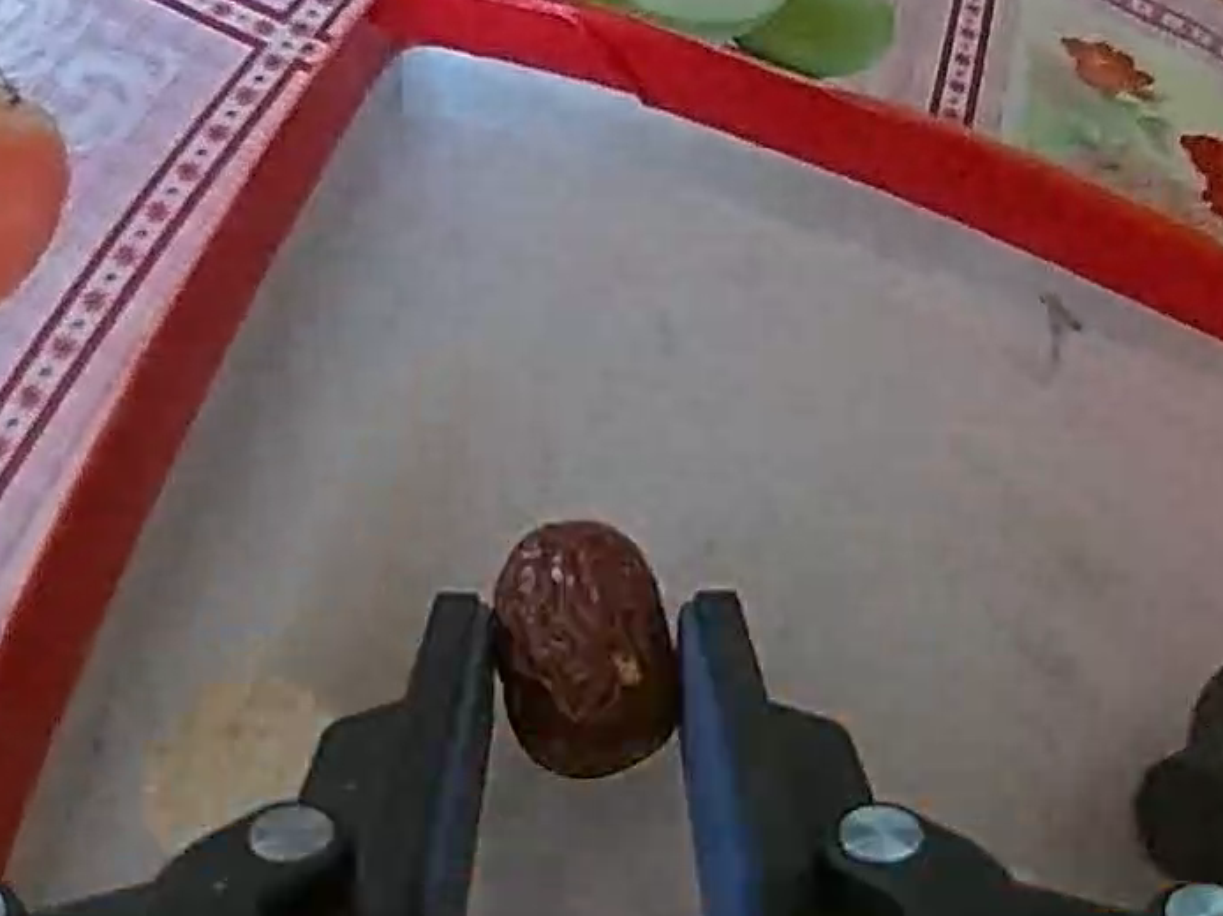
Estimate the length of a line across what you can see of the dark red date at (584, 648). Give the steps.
Actual size ~ 2.9 cm
Edges: (562, 522), (607, 775)
Apparent size = sqrt((607 - 562)**2 + (775 - 522)**2) = 257 px
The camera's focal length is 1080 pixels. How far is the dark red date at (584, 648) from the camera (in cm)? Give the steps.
Depth = focal length * actual size / apparent size = 1080 * 2.9 / 257 = 12.2 cm
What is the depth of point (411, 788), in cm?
8.6
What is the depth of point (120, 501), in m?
0.124
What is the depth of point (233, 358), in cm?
15.2
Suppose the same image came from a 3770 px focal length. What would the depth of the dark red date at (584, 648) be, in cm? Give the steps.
Depth = focal length * actual size / apparent size = 3770 * 2.9 / 257 = 42.5 cm
